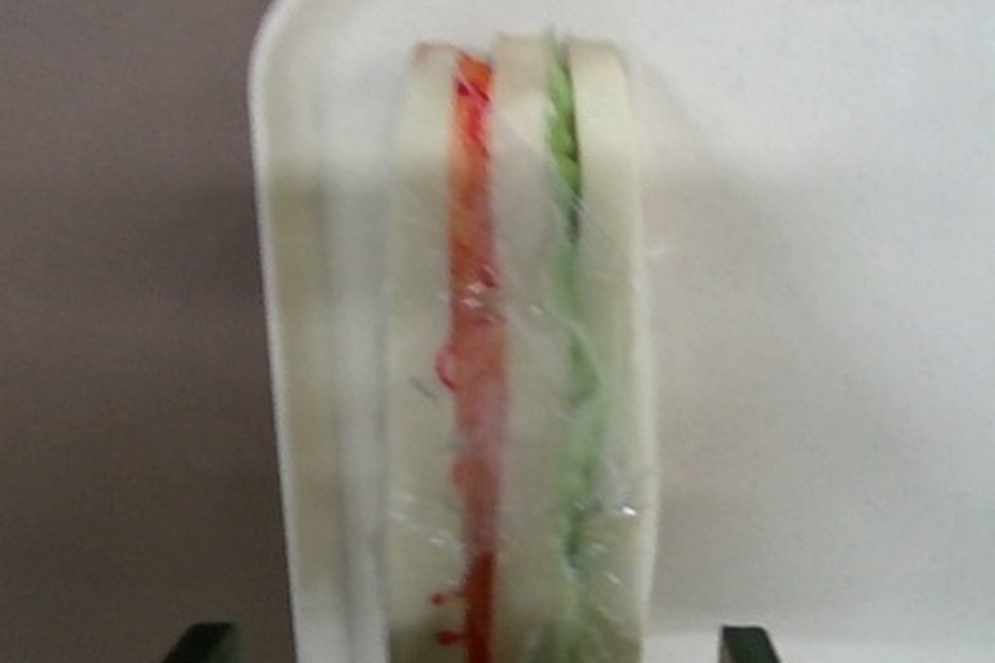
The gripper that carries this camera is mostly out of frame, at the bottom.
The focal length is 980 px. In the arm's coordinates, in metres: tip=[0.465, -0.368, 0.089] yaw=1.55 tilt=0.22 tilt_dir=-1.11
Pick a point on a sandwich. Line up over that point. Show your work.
Sandwich: at (510, 457)
Where the gripper would land: (502, 618)
Gap right in the image ≈ -0.001 m
Gap up in the image ≈ 0.028 m
Image right, in the arm's axes = (cos(yaw), sin(yaw)) = (cos(1.55), sin(1.55)) = (0.021, 1.000)
Image up, in the arm's axes = (-sin(yaw), cos(yaw)) = (-1.000, 0.021)
Move = gap right * image right + gap up * image up = -0.001 * (0.021, 1.000) + 0.028 * (-1.000, 0.021) = (-0.028, 0.000) m
Goal = tip + move = (0.465, -0.368) + (-0.028, 0.000) = (0.437, -0.368) m
Length of the move = sqrt((-0.028)^2 + 0.000^2) = 0.028 m
Lined up already (within 0.02 m)? 0.028 >= 0.02, so no
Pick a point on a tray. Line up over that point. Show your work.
Tray: at (958, 306)
Where the gripper would land: (502, 618)
Gap right in the image ≈ 0.087 m
Gap up in the image ≈ 0.044 m
Image right, in the arm's axes = (cos(yaw), sin(yaw)) = (cos(1.55), sin(1.55)) = (0.021, 1.000)
Image up, in the arm's axes = (-sin(yaw), cos(yaw)) = (-1.000, 0.021)
Move = gap right * image right + gap up * image up = 0.087 * (0.021, 1.000) + 0.044 * (-1.000, 0.021) = (-0.042, 0.088) m
Goal = tip + move = (0.465, -0.368) + (-0.042, 0.088) = (0.423, -0.280) m
Length of the move = sqrt((-0.042)^2 + 0.088^2) = 0.098 m
Lined up already (within 0.02 m)? 0.098 >= 0.02, so no
